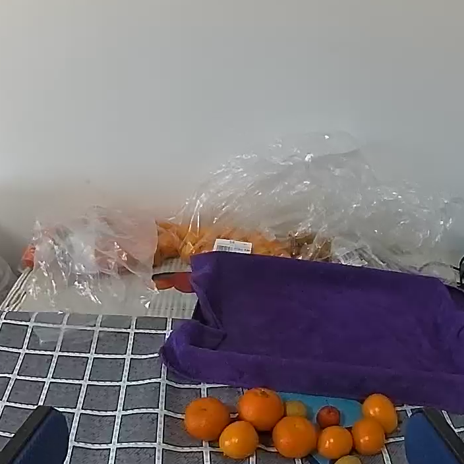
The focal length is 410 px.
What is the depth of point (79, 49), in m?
0.512
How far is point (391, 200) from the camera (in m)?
0.585
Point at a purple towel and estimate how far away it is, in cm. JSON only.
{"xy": [322, 329], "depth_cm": 48.7}
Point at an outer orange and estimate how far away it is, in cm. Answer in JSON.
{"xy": [260, 406], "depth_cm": 35.0}
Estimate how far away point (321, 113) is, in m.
0.587
